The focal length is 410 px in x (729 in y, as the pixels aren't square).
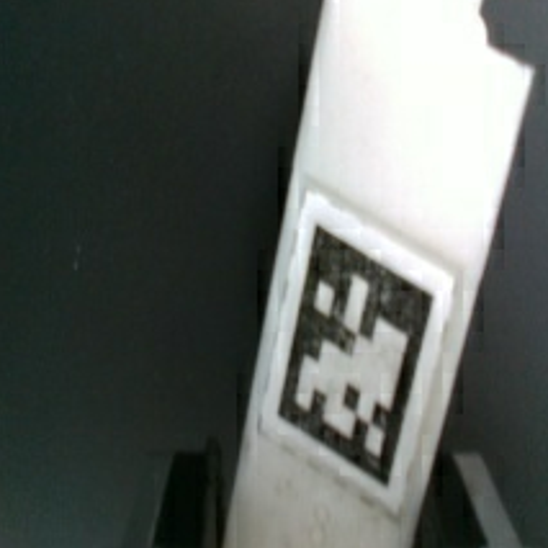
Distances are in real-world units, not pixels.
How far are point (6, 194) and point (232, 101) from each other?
59 mm

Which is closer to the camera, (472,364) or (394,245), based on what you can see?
(394,245)

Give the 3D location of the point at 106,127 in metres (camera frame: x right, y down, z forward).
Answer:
(-0.040, -0.020, 0.099)

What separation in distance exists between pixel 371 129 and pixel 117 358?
75 mm

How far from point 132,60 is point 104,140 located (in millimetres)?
13

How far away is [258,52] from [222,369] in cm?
4.4

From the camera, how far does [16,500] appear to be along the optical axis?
11.4cm

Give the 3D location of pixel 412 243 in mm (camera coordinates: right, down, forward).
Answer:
(21, -3, 61)

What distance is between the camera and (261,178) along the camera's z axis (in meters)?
0.096

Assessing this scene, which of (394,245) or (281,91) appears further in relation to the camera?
(281,91)

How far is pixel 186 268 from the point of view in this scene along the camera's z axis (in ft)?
0.331

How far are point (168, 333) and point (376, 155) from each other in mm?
63

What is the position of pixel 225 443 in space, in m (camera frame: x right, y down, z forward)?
(-0.013, 0.025, 0.105)

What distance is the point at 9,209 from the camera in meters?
0.104

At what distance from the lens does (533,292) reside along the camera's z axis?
0.093 m

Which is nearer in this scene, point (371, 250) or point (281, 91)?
point (371, 250)

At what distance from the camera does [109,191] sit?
0.101 m

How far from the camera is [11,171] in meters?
0.103

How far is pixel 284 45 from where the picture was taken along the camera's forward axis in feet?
0.302

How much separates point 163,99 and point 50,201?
0.033 m

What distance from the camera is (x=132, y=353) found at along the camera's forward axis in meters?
0.105
